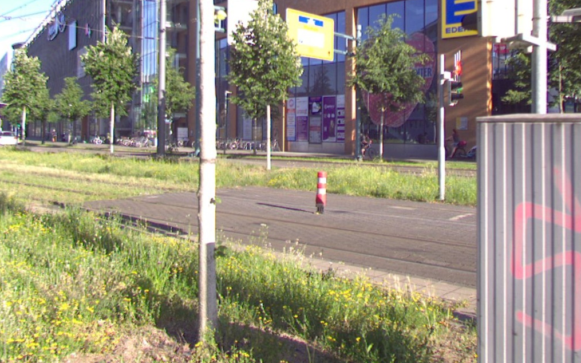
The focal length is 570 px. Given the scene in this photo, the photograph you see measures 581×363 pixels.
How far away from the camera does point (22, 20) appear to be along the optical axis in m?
21.2

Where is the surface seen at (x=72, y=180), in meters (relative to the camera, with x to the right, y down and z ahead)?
(-7.39, -0.06, 19.56)

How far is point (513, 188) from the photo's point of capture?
587 inches

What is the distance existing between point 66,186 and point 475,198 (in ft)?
39.3

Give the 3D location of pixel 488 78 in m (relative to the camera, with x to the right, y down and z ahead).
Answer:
(11.91, -6.01, 33.80)

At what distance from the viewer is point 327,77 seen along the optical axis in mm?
42773

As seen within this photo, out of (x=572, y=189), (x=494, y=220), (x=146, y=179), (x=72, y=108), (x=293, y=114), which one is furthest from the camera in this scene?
(x=72, y=108)

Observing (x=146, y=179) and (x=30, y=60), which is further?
(x=30, y=60)

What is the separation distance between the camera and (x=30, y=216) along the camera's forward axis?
397 inches

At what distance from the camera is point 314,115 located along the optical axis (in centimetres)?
4398

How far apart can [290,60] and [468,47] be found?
18464 mm

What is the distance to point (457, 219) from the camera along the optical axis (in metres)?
11.0

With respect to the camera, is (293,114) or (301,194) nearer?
(301,194)

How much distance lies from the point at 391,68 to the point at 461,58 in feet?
22.7

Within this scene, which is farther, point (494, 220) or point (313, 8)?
point (313, 8)

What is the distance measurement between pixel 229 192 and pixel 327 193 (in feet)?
8.87

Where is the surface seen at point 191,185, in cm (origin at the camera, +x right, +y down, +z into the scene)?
(-302, 10, 1756)

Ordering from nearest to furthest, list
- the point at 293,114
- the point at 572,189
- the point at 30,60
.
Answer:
1. the point at 572,189
2. the point at 30,60
3. the point at 293,114

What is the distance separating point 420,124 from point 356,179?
1044 inches

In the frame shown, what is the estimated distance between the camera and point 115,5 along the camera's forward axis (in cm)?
6967

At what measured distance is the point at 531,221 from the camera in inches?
421

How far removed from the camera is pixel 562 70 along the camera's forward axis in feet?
81.4

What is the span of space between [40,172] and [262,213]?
1524 centimetres
